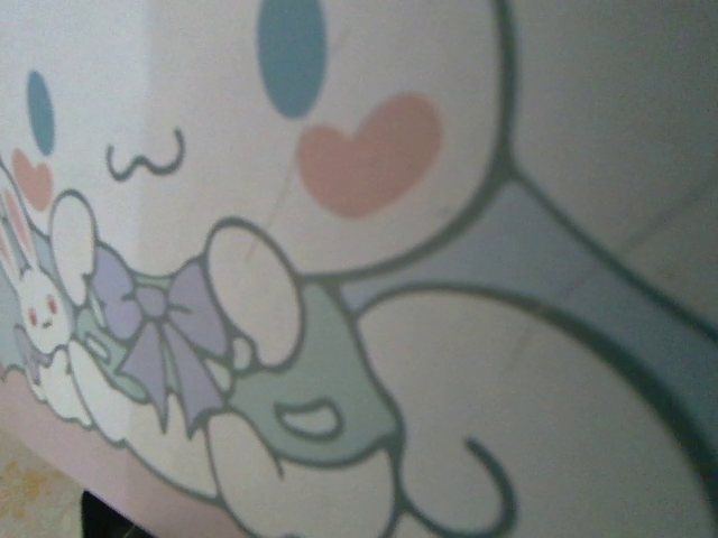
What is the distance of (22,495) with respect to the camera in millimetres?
471

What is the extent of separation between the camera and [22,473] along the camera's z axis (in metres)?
0.475
